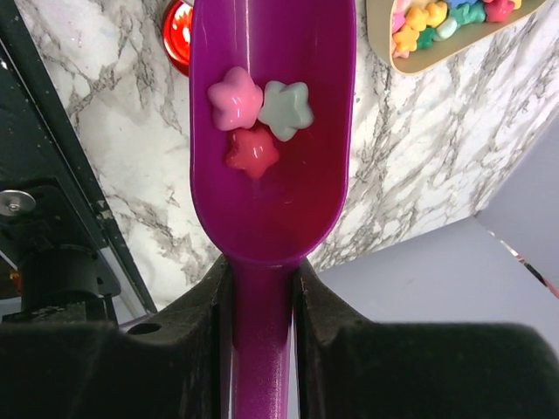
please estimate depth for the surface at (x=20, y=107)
9.5 inches

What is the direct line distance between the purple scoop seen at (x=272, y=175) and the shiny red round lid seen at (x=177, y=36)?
6.5 inches

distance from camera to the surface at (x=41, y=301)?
11.2 inches

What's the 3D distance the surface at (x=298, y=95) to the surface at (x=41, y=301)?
11.2 inches

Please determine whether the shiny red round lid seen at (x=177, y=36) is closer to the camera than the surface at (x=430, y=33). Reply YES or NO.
YES

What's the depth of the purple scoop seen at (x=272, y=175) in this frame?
5.6 inches

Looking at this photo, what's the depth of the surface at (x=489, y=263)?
29.4 inches

